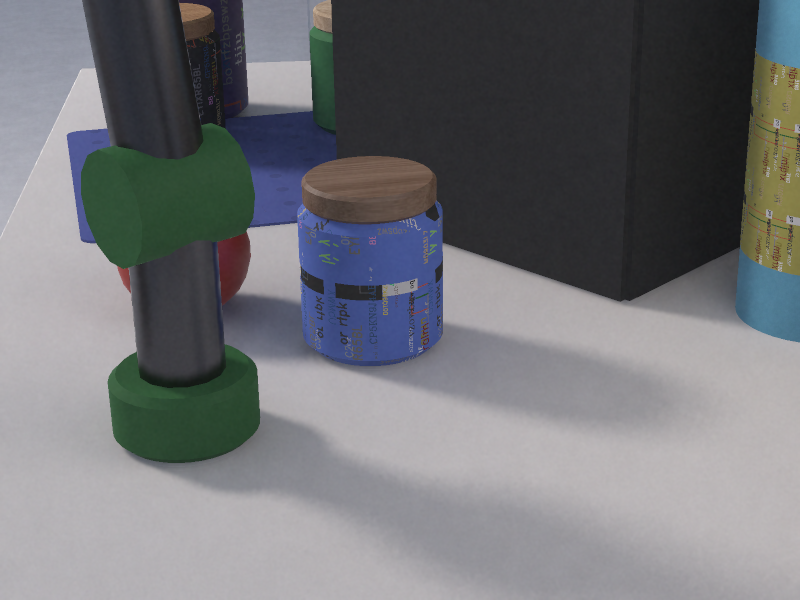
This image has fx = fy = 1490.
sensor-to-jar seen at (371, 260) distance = 0.787 meters
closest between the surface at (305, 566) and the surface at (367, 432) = the surface at (305, 566)
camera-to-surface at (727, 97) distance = 0.906 meters
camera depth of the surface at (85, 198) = 0.704 meters
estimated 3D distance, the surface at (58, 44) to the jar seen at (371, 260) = 3.812 meters
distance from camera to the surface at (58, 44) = 4.395 meters
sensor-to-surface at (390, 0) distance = 0.949 meters
